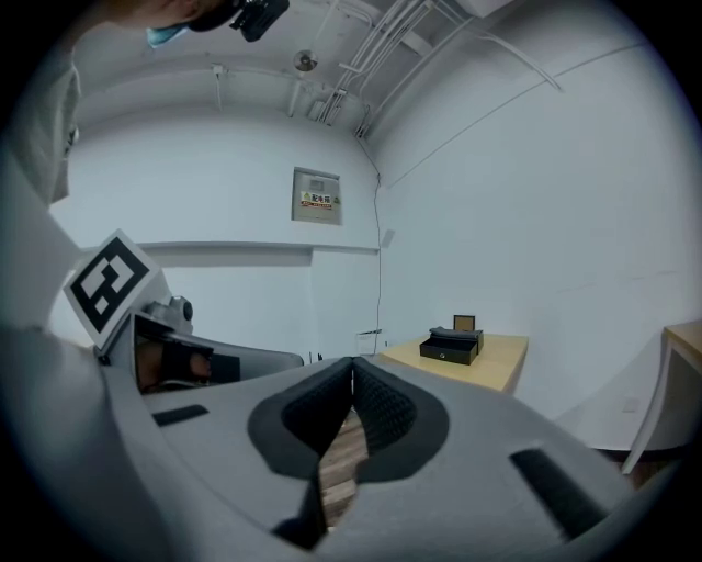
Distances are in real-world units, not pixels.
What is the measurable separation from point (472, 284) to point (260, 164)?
189.8 centimetres

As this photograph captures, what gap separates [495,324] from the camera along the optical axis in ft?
2.563

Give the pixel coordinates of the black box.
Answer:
[450, 347]

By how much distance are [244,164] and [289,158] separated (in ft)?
1.348

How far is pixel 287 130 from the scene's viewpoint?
4.304 feet

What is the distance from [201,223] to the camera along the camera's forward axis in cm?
94.3

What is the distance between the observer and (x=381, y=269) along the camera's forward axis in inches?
64.91

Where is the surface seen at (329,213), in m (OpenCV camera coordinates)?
(-0.207, -0.587, 1.451)

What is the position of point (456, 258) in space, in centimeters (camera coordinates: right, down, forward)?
(71.3, -13.0, 101.7)

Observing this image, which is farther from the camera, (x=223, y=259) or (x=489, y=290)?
(x=223, y=259)

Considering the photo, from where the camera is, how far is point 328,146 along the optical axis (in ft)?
4.943

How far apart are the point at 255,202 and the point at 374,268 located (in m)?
1.206

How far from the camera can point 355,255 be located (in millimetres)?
1535

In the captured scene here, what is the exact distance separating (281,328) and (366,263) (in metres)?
0.954

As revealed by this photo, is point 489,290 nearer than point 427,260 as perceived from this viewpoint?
Yes

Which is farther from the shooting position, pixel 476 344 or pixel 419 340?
pixel 419 340

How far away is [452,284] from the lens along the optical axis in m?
1.047

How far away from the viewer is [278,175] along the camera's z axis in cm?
123.8
